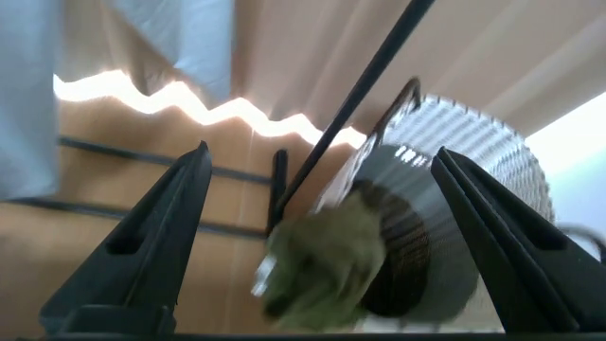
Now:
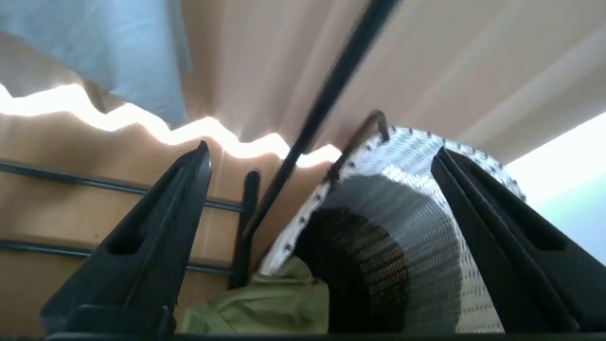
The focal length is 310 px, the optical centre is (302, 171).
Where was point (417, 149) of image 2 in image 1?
[441, 119]
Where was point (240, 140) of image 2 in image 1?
[270, 119]
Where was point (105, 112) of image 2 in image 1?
[148, 94]
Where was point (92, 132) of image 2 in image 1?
[134, 114]
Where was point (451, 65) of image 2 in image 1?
[466, 46]
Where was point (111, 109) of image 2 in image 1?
[154, 91]
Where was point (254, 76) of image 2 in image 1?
[286, 58]
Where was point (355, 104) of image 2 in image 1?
[377, 84]
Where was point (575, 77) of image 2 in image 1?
[578, 54]
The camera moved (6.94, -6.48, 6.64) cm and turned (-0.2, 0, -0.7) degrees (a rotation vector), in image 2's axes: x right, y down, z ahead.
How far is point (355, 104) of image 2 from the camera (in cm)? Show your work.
Match in image 1: (377, 84)
Lens distortion: small
Corrected for the turn = (377, 84) rotated by (0.2, 0, 0.7) degrees = (378, 84)
Shift in x = 378 − 355 = 23 px
Pixels from centre = 378 − 302 = 76 px
Depth = (focal length × move right − pixels from centre × move ahead) / shift = (310 × 6.94 − 76 × 6.64) / 23 = (2151.4 − 504.64) / 23 = 1646.76 / 23 = 71.6 cm
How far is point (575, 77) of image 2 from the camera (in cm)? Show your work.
Match in image 1: (578, 54)
Lens distortion: small
Corrected for the turn = (578, 54) rotated by (0.2, 0, 0.7) degrees = (580, 56)
Shift in y = 56 − 77 = -21 px
Pixels from centre = 56 − 171 = -115 px
Depth = (focal length × move down − pixels from centre × move ahead) / shift = (310 × (-6.48) − (-115) × 6.64) / (-21) = (-2008.8 − (-763.6)) / (-21) = -1245.2 / (-21) = 59.3 cm
